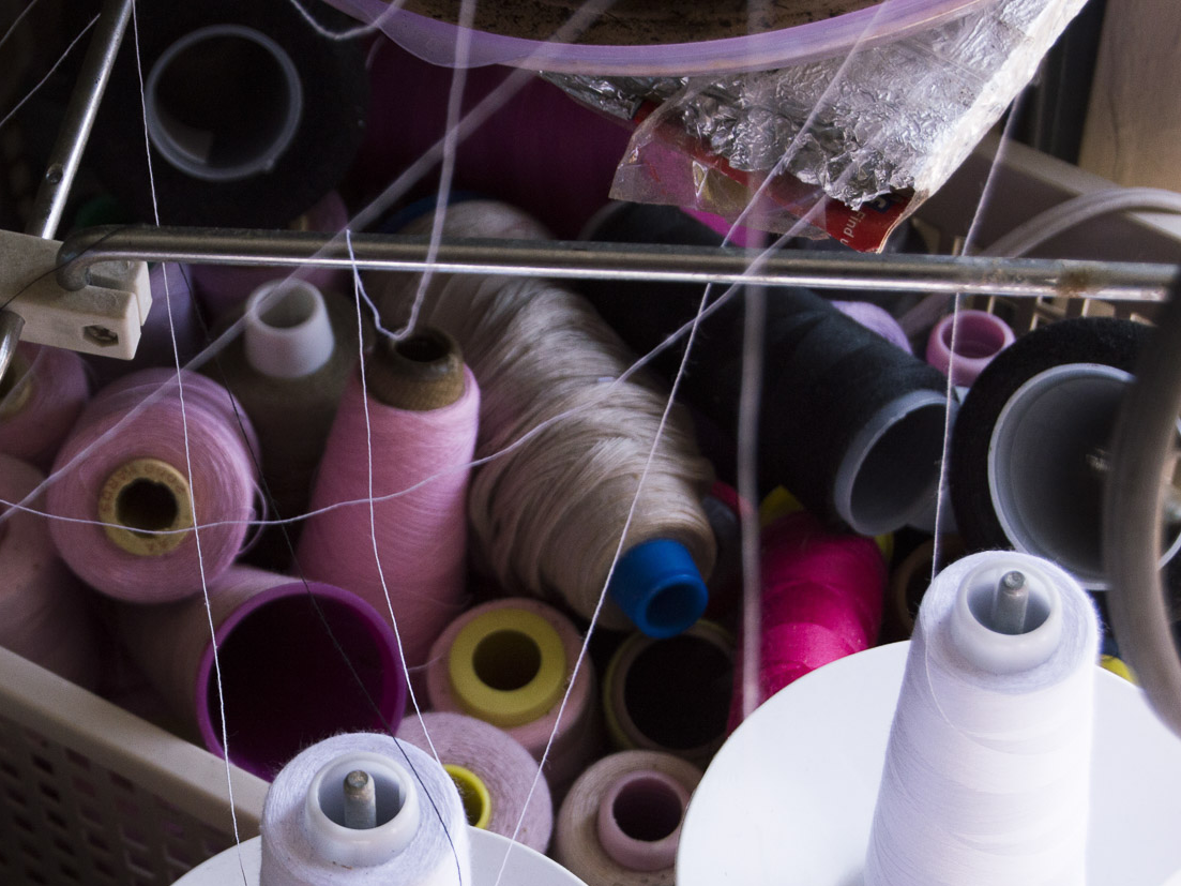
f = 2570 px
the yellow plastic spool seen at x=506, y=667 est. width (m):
0.045
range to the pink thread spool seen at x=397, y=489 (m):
0.909
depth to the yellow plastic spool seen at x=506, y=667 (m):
0.963
